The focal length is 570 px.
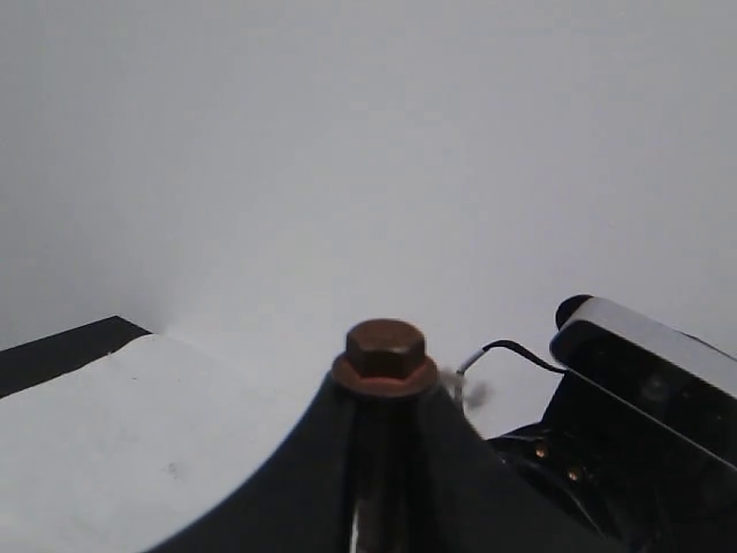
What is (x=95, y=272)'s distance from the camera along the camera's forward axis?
0.811 meters

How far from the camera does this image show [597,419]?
0.698 feet

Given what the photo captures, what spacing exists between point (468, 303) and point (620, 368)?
0.436 m

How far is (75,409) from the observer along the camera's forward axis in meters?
0.603

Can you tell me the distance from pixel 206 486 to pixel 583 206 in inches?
18.11

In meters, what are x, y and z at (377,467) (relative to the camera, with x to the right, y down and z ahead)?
(0.001, 0.039, 0.104)

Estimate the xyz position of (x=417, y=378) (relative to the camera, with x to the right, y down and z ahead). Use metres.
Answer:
(0.009, 0.024, 0.107)

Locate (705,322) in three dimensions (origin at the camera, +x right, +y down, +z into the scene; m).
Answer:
(0.322, 0.067, 0.551)

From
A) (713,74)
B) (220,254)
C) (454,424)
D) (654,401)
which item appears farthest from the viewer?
(220,254)

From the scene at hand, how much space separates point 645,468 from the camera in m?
0.203

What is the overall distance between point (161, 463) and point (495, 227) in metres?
0.414

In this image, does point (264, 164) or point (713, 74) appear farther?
point (264, 164)

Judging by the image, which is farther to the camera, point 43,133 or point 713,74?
point 43,133

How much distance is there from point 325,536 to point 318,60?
61.1 cm

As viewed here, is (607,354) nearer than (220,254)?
Yes

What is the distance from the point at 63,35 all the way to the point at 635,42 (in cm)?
66.9

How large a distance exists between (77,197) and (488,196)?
56.1 cm

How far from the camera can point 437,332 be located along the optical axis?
656 mm

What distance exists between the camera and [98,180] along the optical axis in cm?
77.0

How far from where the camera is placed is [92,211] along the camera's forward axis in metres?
0.786

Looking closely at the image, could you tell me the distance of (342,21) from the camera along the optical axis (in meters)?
0.601

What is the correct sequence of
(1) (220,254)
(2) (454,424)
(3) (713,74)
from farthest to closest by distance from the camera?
(1) (220,254) > (3) (713,74) > (2) (454,424)

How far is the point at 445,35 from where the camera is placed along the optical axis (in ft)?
1.864
